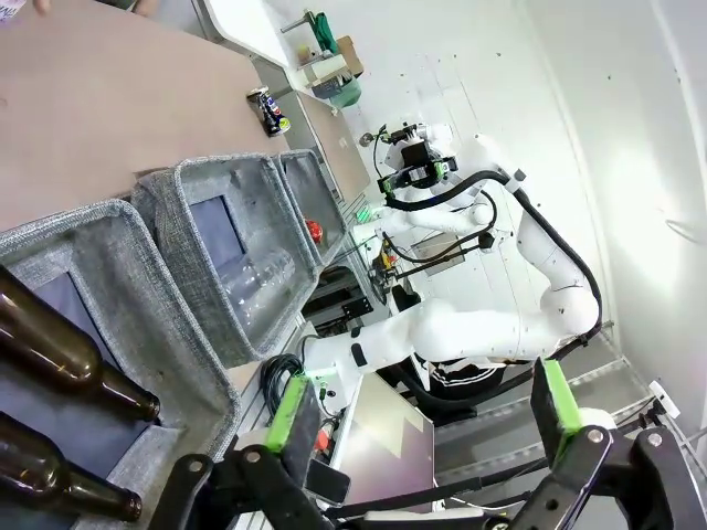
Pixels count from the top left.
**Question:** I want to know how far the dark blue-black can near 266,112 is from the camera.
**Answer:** 2.9 ft.

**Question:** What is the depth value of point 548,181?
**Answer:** 9.7 ft.

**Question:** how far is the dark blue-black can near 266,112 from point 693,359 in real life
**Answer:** 8.0 ft.

